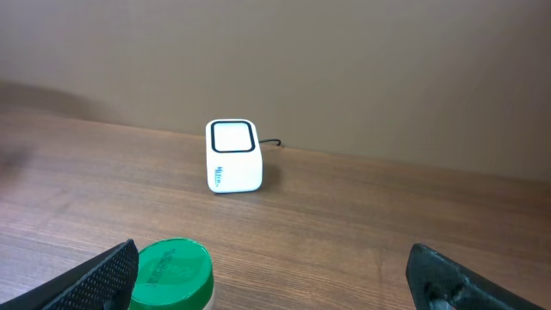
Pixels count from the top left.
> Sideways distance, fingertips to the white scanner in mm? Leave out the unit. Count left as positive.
64
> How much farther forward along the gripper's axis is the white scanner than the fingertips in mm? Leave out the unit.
335
